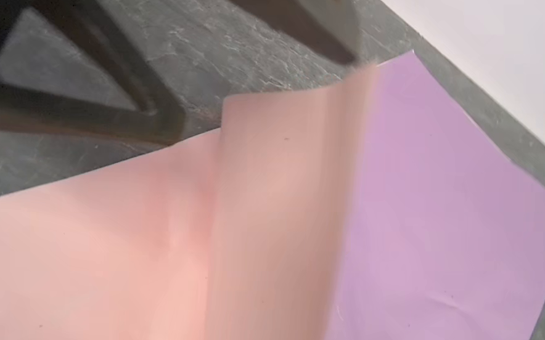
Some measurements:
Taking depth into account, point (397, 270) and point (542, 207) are 24.3 cm apart.
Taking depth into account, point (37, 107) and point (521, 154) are 52.3 cm apart.
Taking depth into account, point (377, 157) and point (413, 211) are 5.5 cm apart.
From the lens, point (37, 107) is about 12.5 cm away.
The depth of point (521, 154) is 49.1 cm.
